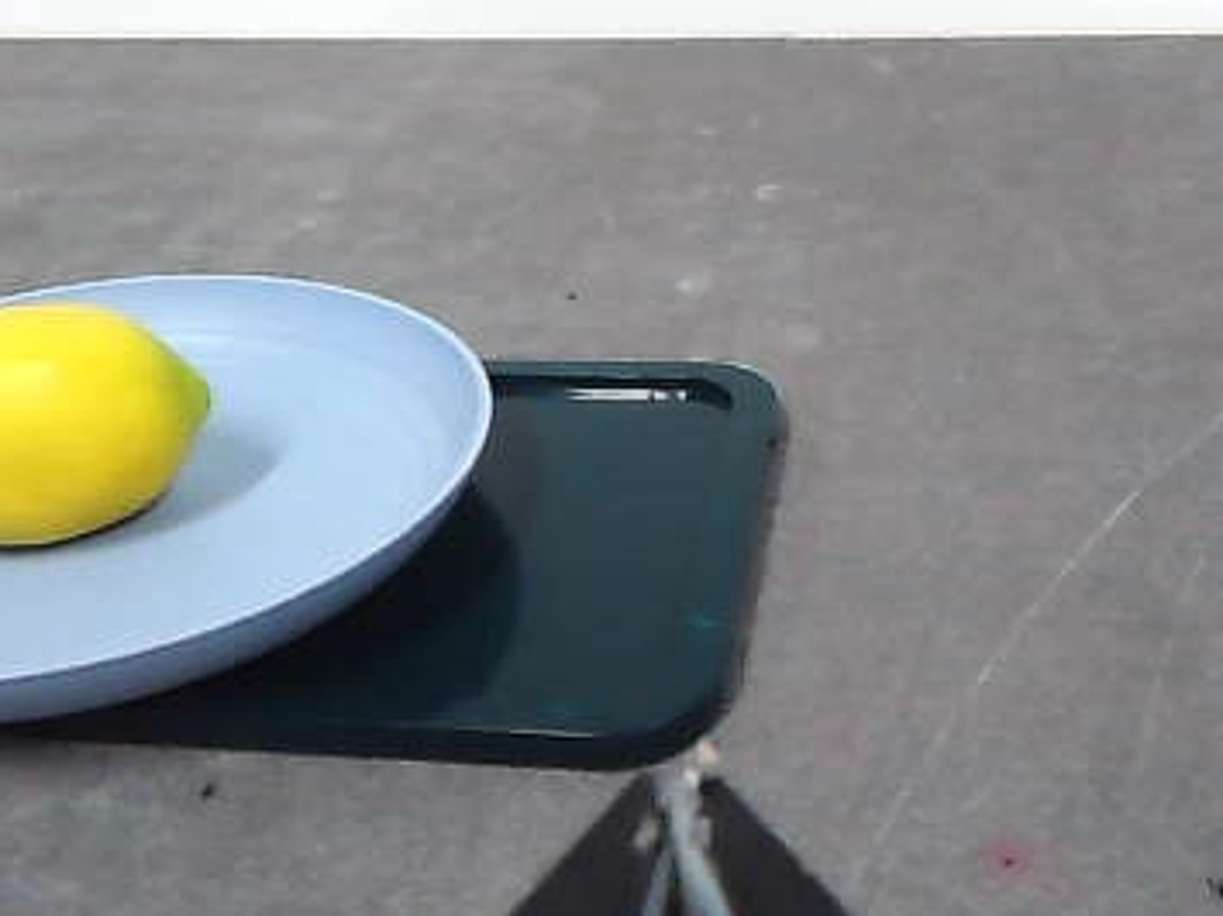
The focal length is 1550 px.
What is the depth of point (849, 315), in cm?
49.1
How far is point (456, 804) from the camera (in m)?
0.310
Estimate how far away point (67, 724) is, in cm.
33.4
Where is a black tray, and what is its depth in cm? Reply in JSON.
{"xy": [566, 625], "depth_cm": 34.9}
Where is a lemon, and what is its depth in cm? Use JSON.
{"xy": [22, 425], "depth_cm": 34.6}
